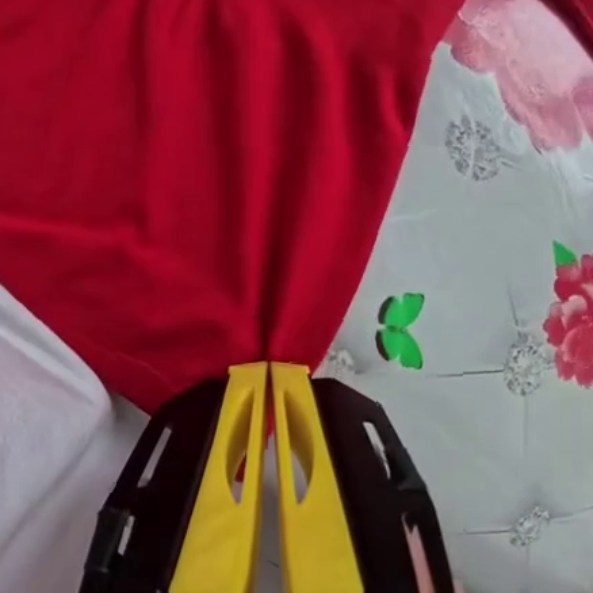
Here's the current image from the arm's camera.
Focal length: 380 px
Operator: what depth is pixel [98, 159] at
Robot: 153 mm
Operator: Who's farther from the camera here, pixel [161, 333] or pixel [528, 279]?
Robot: Pixel [528, 279]
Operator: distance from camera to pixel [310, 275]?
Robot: 167 mm
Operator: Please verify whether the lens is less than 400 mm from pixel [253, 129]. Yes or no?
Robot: Yes
